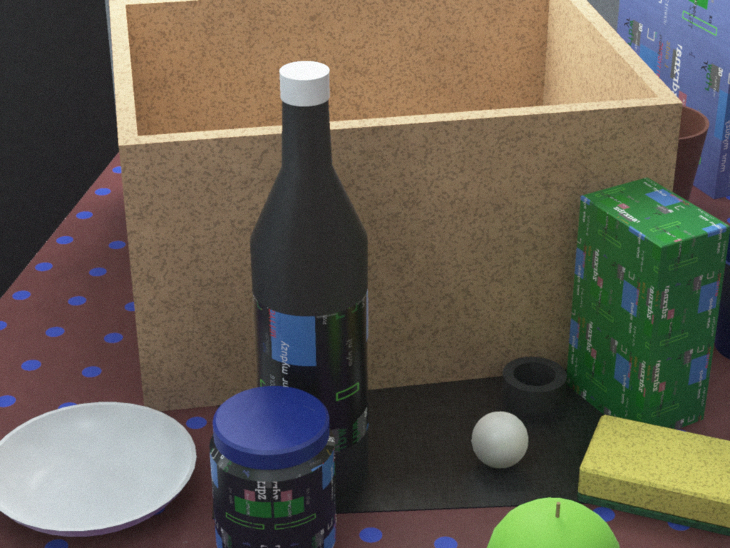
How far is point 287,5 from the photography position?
123.7 cm

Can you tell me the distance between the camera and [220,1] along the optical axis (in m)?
1.23

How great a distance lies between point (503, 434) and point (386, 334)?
135mm

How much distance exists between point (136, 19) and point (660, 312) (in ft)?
1.72

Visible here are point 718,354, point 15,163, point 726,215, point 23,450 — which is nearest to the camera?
point 23,450

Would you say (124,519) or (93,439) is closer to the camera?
(124,519)

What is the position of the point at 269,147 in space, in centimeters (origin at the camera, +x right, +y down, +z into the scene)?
(-6.6, -8.7, 98.5)

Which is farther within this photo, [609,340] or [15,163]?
[15,163]

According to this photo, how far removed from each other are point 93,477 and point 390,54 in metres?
0.48

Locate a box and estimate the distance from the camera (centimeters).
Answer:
(645, 304), 98.8 centimeters

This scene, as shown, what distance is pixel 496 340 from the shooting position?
1098 millimetres

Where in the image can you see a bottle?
(314,276)

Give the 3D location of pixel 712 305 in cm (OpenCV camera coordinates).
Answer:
(24.6, 2.2, 101.0)

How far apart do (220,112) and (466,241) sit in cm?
32.7

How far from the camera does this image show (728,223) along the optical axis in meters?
1.34

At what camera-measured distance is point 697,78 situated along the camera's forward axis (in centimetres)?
136.2

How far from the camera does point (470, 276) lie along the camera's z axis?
1.06 meters

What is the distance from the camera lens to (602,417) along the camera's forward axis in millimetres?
1018

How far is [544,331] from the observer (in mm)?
1102
